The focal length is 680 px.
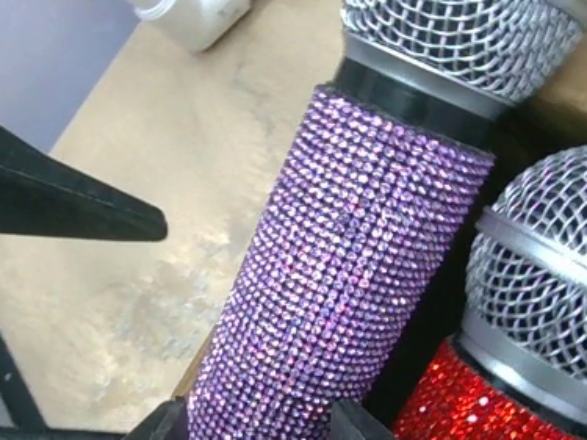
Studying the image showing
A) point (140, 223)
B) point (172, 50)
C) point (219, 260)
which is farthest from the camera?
point (172, 50)

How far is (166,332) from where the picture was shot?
367 millimetres

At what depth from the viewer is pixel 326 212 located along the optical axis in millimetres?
138

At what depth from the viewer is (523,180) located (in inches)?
5.50

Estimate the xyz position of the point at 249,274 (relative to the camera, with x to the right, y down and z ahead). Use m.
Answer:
(-0.010, 0.012, 0.151)

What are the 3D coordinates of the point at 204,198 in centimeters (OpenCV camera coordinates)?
(-5.0, -1.2, 38.1)

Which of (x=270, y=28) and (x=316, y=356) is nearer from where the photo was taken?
(x=316, y=356)

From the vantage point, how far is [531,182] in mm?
138

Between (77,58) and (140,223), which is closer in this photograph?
(140,223)

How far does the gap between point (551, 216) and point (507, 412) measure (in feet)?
0.125

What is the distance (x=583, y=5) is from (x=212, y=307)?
0.857ft

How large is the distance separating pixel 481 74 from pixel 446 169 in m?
0.019

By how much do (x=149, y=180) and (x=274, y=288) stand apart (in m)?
0.281

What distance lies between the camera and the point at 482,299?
0.137 metres

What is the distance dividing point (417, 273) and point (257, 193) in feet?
0.742

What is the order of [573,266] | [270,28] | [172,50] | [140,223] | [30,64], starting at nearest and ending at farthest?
[573,266] < [140,223] < [270,28] < [172,50] < [30,64]

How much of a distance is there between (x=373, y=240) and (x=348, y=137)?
2.1cm

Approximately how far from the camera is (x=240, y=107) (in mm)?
385

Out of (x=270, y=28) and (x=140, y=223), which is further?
(x=270, y=28)

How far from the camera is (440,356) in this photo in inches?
5.58

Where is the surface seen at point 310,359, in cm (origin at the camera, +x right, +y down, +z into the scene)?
(0.3, 2.9, 14.1)

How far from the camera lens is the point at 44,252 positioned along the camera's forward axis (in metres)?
0.446

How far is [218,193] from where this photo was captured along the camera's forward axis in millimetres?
376
